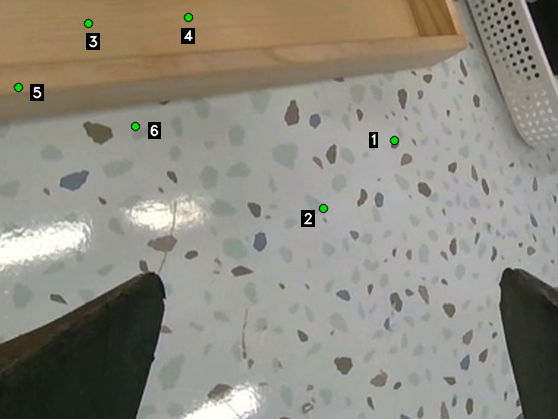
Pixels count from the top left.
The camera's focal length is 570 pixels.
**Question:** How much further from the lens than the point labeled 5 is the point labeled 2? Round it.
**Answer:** Around 17 cm.

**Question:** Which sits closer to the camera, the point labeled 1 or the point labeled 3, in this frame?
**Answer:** The point labeled 3.

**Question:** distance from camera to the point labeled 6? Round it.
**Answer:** Around 43 cm.

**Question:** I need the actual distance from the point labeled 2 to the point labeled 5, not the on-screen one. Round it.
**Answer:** Around 26 cm.

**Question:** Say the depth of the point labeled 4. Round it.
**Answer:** Around 46 cm.

